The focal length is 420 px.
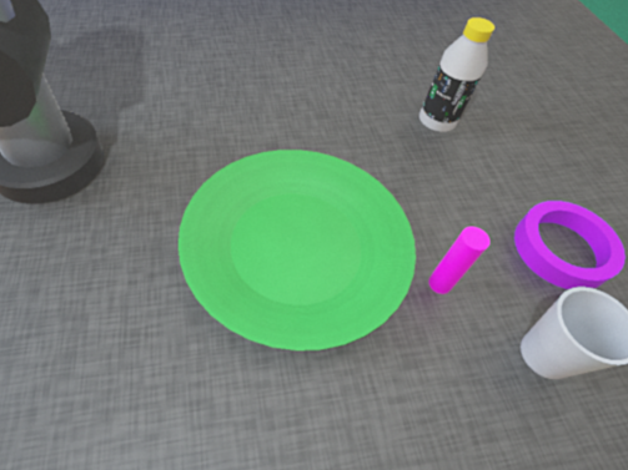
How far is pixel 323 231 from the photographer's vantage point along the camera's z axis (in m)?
0.475

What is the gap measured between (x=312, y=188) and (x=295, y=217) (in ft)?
0.151

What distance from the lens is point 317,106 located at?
0.599 m

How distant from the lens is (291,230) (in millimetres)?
471

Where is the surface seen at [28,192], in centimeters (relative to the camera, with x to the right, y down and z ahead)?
(-30.9, -4.6, 43.2)

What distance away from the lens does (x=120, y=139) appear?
52.2cm

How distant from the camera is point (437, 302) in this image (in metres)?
0.448

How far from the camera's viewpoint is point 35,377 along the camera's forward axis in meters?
0.357

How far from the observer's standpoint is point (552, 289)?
1.555 ft

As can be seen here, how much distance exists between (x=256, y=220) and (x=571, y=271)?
332 millimetres

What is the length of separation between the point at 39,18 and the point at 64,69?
23.4cm

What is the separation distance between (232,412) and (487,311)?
0.270 m

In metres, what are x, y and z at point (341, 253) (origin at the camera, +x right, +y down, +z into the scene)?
(0.028, 0.019, 0.462)

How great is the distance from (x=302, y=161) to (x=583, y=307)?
1.031ft

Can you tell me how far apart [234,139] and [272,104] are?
0.089 metres

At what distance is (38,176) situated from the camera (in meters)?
0.432

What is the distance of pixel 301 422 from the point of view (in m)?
0.368

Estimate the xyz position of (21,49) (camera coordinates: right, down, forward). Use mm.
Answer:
(-249, -159, 336)
